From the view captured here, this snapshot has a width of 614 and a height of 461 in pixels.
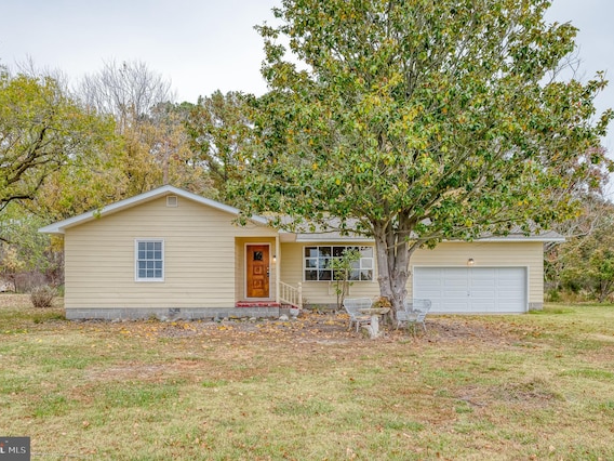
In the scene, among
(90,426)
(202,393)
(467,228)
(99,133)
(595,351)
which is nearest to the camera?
(90,426)

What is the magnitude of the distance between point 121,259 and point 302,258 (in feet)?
20.0

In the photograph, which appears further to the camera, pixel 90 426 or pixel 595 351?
pixel 595 351

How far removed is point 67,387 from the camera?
599cm

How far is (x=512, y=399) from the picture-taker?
5.60 metres

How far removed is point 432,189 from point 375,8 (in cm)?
427

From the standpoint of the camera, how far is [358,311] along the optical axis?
419 inches

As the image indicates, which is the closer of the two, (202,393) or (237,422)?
(237,422)

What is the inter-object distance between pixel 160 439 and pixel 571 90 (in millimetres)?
9852

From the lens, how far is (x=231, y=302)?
13.6m

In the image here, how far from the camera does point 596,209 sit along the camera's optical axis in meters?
24.5

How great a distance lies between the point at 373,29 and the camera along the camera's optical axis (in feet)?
33.1

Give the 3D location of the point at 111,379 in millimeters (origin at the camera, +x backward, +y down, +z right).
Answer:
(-6438, 2157, -2832)

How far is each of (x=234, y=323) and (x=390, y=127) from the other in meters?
7.31

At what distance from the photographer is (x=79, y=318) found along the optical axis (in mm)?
13331

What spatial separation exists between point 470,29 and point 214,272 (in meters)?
9.43

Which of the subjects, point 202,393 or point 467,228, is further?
point 467,228

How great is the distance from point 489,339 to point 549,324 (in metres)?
3.97

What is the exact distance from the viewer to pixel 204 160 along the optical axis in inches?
988

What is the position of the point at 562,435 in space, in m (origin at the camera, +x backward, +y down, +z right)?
(-4.48, 2.04, 2.55)

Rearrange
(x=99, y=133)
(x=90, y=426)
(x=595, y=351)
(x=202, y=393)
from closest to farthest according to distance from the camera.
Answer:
1. (x=90, y=426)
2. (x=202, y=393)
3. (x=595, y=351)
4. (x=99, y=133)

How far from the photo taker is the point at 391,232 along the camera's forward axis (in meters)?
11.4

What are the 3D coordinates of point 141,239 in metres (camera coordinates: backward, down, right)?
(-13.62, 0.28, -5.09)
